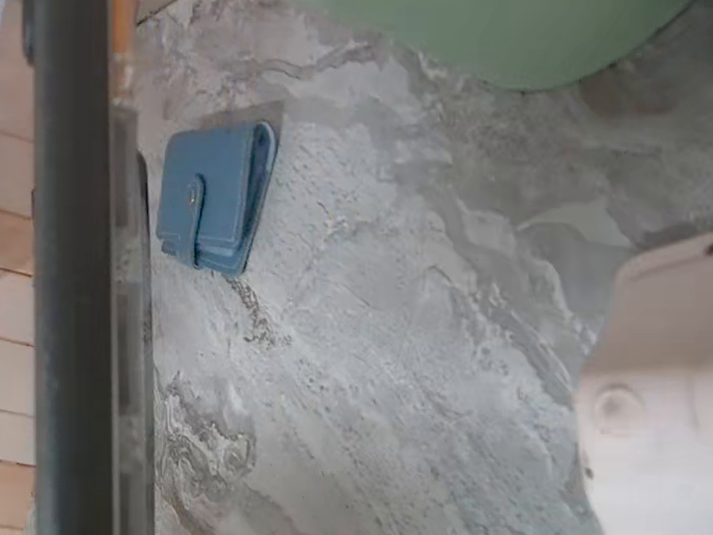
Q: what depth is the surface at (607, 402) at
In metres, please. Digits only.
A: 0.218
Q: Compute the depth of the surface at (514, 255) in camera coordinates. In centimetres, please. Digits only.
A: 27.7
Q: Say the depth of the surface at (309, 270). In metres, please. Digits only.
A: 0.359
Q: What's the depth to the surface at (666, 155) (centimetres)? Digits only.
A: 24.9
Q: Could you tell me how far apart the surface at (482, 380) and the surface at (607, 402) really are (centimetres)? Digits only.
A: 5.9
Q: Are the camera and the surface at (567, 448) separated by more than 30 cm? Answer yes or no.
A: No
